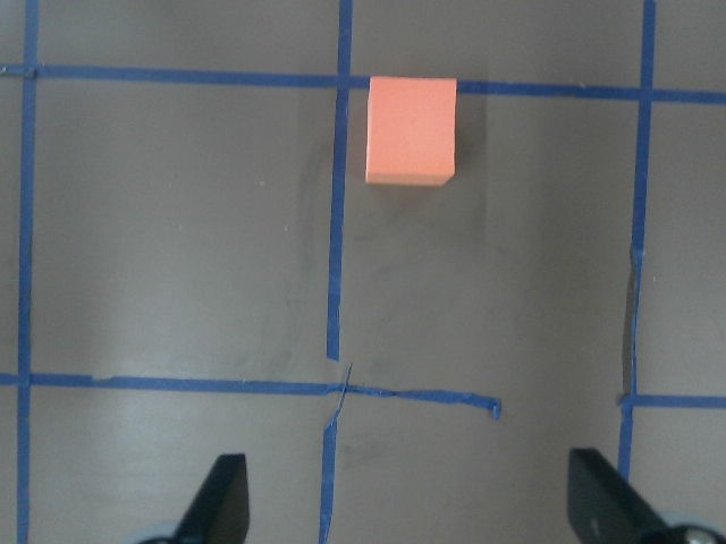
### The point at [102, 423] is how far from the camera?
413 millimeters

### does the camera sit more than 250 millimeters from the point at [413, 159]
yes

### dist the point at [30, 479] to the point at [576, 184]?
488 millimeters

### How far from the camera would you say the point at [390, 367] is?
413 millimeters

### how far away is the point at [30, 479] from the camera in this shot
415 millimeters

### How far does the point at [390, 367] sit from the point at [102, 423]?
231 millimeters

